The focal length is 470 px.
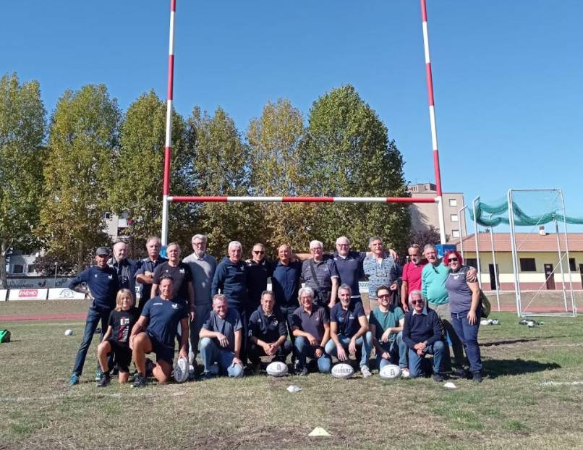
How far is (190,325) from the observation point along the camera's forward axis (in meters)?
5.97

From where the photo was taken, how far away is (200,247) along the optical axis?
19.1 ft

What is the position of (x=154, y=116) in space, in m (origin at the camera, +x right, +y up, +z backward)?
(-7.45, 5.87, -25.56)

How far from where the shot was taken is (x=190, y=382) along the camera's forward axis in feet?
16.8

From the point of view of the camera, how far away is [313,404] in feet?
13.4

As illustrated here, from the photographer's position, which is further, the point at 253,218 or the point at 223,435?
the point at 253,218

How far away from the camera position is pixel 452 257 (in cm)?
529

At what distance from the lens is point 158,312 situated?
17.2ft

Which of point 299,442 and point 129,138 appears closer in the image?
point 299,442

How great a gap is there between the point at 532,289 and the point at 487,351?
97.8 feet

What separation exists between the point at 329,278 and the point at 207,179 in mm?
20170

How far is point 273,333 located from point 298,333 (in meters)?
0.30

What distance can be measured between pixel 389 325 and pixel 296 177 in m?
20.5

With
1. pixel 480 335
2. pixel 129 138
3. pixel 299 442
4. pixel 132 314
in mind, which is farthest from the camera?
pixel 129 138

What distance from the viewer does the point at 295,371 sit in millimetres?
5555

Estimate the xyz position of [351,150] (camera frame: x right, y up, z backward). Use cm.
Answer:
(319, 392, -2489)

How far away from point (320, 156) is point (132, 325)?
20874 mm

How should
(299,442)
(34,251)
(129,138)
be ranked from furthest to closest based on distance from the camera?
1. (34,251)
2. (129,138)
3. (299,442)

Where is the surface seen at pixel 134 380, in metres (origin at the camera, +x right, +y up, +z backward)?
(-1.71, -1.69, -5.12)

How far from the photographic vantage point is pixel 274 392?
4539mm

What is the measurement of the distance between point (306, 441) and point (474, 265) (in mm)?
33797

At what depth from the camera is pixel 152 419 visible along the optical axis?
12.0 ft
